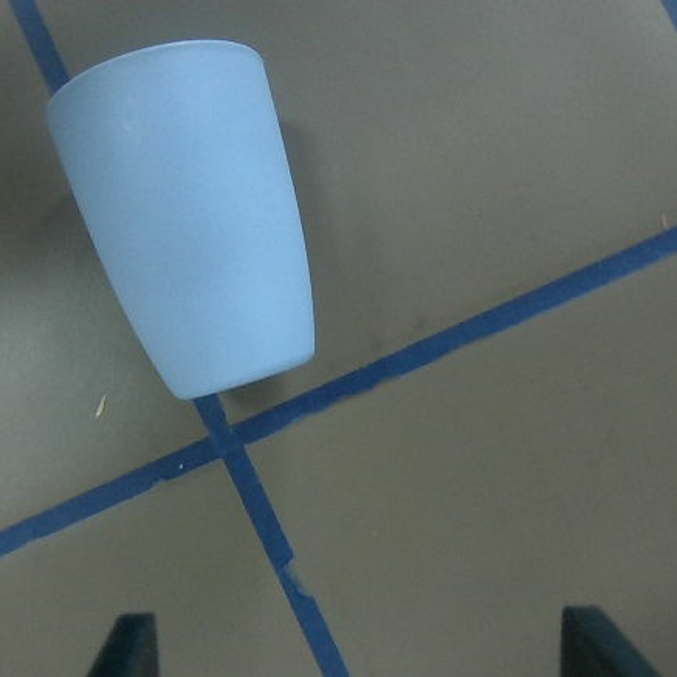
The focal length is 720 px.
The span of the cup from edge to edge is 7 centimetres.
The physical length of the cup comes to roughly 11 centimetres.
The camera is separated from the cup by 22 centimetres.
